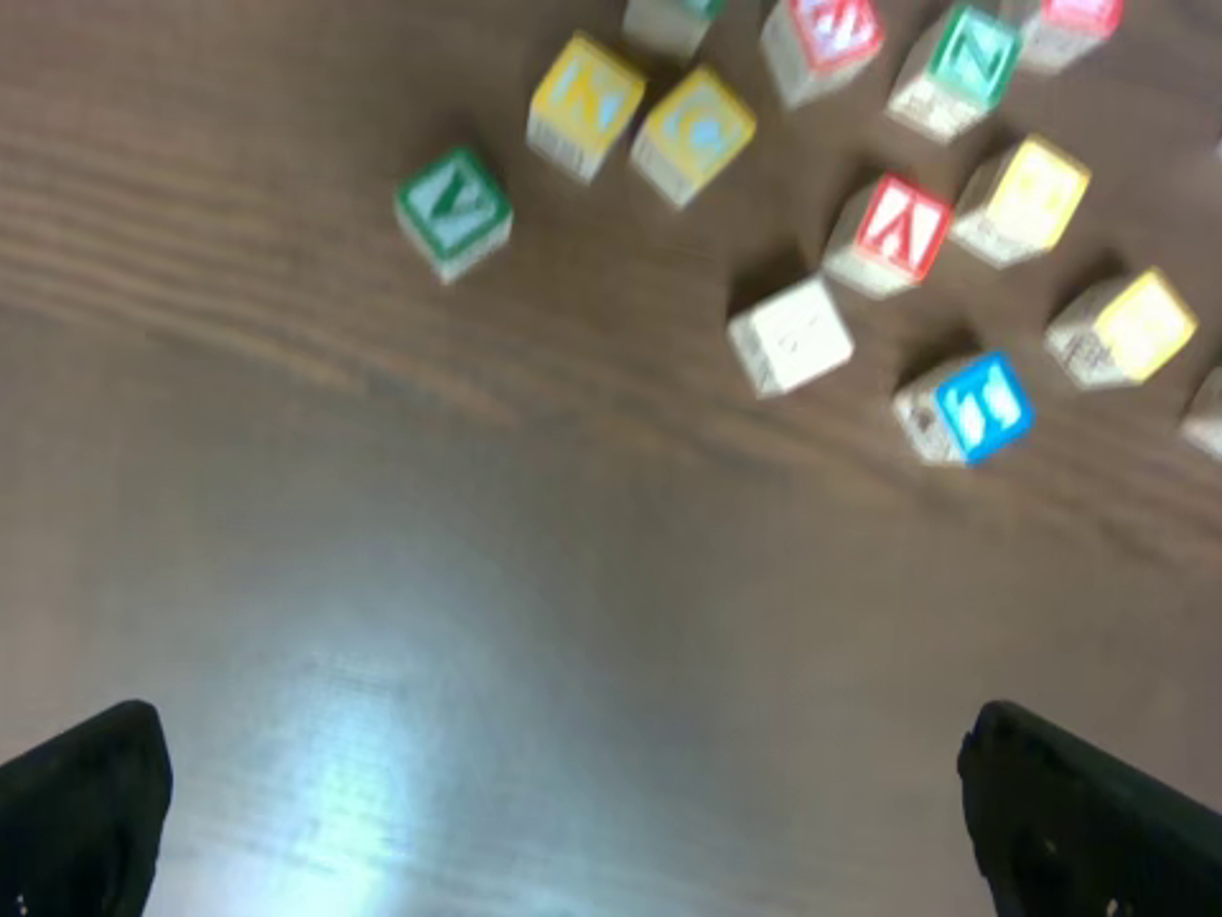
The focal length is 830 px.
Operator: Not the length, the width: how wide is the block near (589, 98)? Report lengths in cm. Tell me briefly.
Robot: To fit around the block near (589, 98), the fingers should spread 3.2 centimetres.
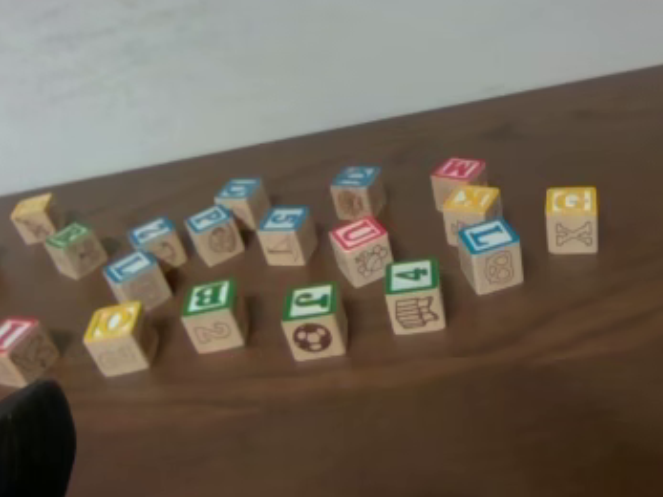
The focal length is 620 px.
Operator: Not the length, the width: how wide is the wooden cube near (214, 306)? Report lengths in cm. Tell me briefly.
Robot: To fit around the wooden cube near (214, 306), the fingers should spread 3.5 centimetres.
